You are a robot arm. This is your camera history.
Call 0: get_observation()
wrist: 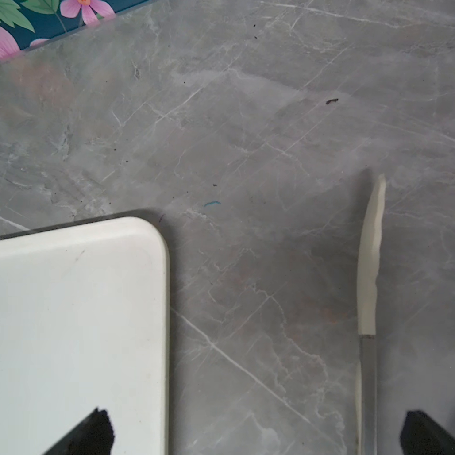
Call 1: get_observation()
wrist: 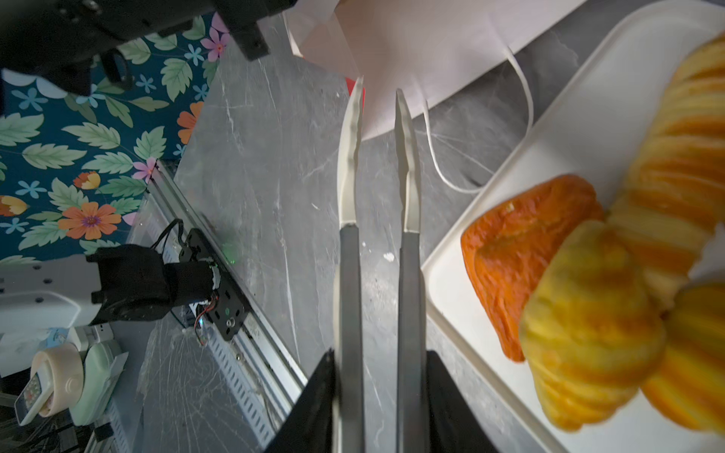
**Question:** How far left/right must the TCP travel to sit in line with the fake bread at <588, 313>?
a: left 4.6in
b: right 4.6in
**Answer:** b

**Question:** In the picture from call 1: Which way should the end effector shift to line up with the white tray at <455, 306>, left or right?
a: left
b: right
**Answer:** b

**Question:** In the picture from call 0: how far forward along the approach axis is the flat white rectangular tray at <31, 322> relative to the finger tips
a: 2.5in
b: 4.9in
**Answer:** b

